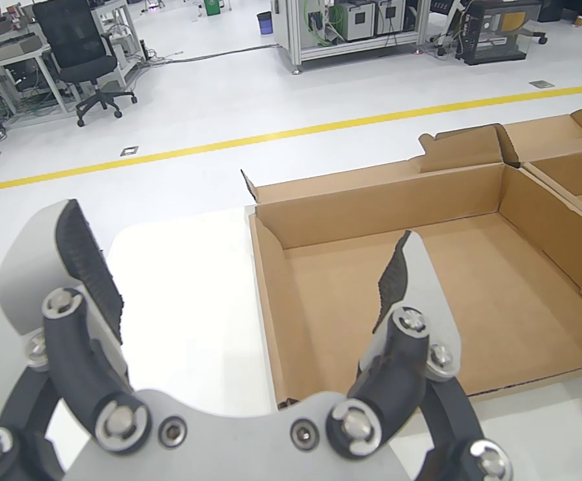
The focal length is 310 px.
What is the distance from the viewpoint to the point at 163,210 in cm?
169.3

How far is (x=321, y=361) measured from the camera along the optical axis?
1.002ft

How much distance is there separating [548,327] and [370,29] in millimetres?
3389

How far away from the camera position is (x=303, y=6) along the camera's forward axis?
2.69 metres

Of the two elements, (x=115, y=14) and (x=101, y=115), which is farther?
(x=115, y=14)

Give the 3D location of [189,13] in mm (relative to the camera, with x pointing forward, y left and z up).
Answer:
(5260, 1856, 4284)

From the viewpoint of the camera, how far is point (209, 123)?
2.39 m

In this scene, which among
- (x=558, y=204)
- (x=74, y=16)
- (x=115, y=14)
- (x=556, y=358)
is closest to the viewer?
(x=556, y=358)

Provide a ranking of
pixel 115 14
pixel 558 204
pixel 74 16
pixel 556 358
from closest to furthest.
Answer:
pixel 556 358 → pixel 558 204 → pixel 74 16 → pixel 115 14

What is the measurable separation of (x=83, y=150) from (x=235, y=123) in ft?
4.26

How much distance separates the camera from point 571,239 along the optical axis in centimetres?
34.3

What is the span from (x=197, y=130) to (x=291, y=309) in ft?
7.63

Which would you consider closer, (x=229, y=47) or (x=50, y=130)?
(x=50, y=130)

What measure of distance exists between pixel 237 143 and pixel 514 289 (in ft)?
6.64

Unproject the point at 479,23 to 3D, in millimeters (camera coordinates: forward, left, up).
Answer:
(2556, -1546, 1757)

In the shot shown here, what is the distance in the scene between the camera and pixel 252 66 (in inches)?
126.84

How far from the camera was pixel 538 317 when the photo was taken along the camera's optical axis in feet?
1.07

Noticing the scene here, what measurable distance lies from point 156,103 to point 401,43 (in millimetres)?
2480

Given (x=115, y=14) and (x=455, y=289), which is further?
(x=115, y=14)

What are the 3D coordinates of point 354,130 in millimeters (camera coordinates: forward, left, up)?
(2106, -421, 729)

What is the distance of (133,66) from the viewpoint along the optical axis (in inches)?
132.10

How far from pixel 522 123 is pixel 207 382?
73.3cm

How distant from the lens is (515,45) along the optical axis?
2780 mm
